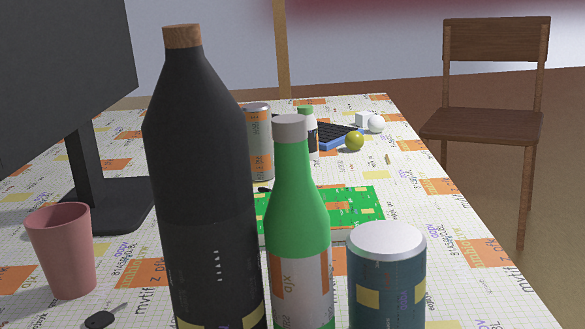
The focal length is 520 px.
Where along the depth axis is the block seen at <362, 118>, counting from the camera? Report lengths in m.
1.183 m.

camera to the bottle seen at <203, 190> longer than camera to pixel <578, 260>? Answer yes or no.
No.

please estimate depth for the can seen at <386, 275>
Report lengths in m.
0.455 m.

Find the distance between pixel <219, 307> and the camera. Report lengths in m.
0.456 m.

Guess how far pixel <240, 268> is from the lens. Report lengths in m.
0.455 m.

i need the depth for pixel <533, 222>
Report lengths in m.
2.251 m.

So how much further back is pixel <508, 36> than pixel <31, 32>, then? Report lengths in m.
1.496 m.

